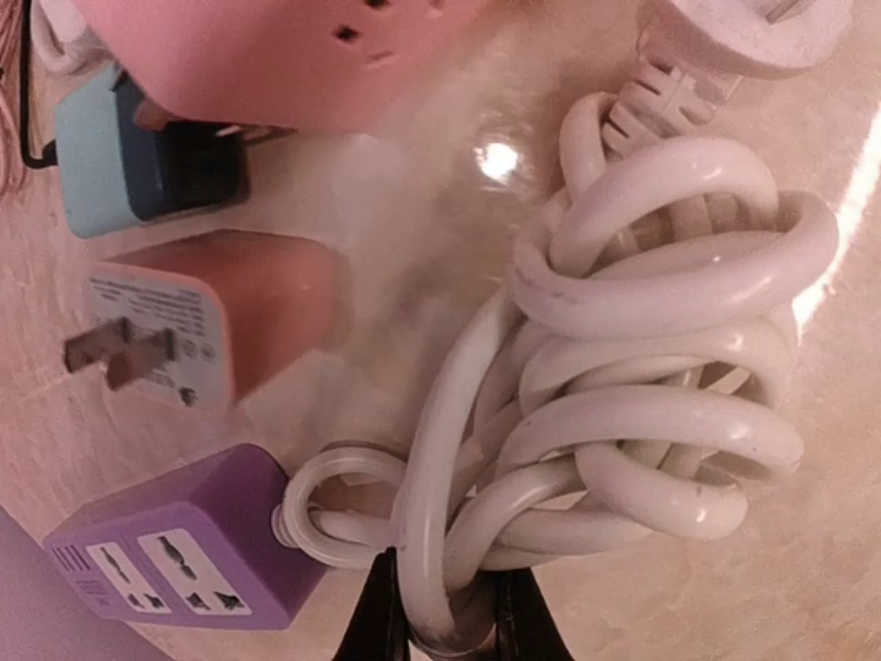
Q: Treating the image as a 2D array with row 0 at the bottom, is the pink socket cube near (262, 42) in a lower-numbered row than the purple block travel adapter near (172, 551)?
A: no
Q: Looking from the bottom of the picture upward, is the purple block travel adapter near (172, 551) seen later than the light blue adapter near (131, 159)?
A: no
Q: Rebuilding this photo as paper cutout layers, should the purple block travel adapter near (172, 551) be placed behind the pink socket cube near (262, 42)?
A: yes
